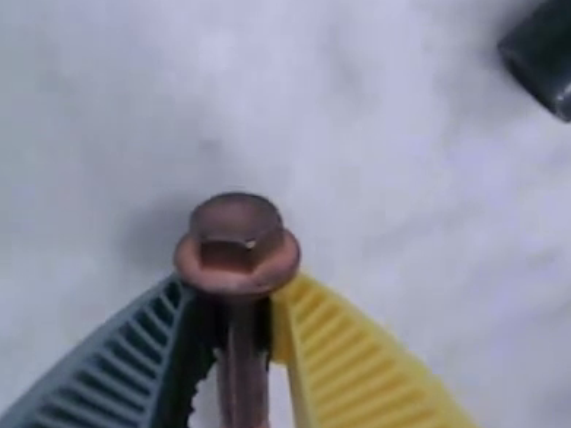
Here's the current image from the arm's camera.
Q: Estimate how far from the lens the point at <511, 262> is.
A. 14 centimeters B. 38 centimeters C. 23 centimeters D. 8 centimeters
A: A
Q: Estimate depth: the copper bolt near <235, 246>.
A. 16 centimeters B. 11 centimeters C. 5 centimeters D. 8 centimeters
A: B
Q: How far does the camera sit from the point at <32, 310>?
A. 2 centimeters B. 7 centimeters C. 4 centimeters D. 14 centimeters
A: D
Q: How far are the point at <511, 262> and the point at <213, 171> from each other?
A. 6 centimeters B. 2 centimeters C. 4 centimeters
A: A
Q: Tell me how far it is between the point at <72, 59> and the copper bolt near <235, 246>.
A. 7 centimeters B. 5 centimeters
A: B
Q: What's the distance to the point at <211, 425> from the camera position?
A. 14 centimeters B. 8 centimeters C. 5 centimeters
A: A
